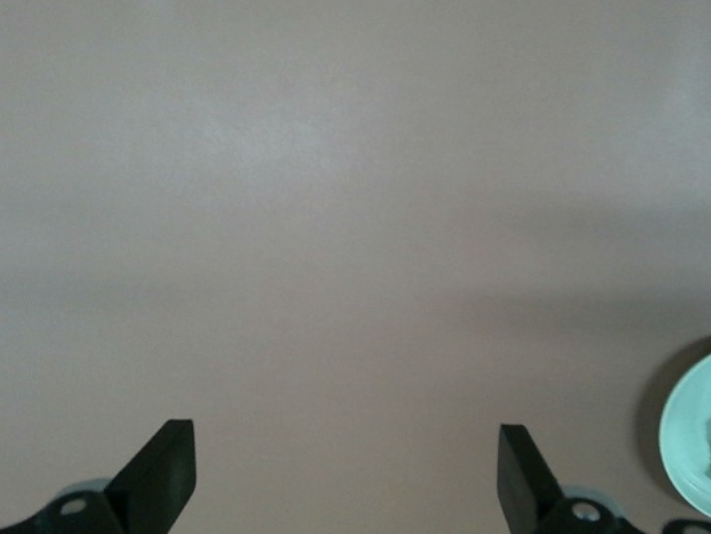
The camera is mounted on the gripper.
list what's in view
gripper fingers, round mint-green dish, plain table surface
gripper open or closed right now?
The gripper is open, with its two fingers spread well apart.
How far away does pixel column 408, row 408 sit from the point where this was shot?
21.7 inches
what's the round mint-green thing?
It looks like a plate or shallow dish, only partly in view.
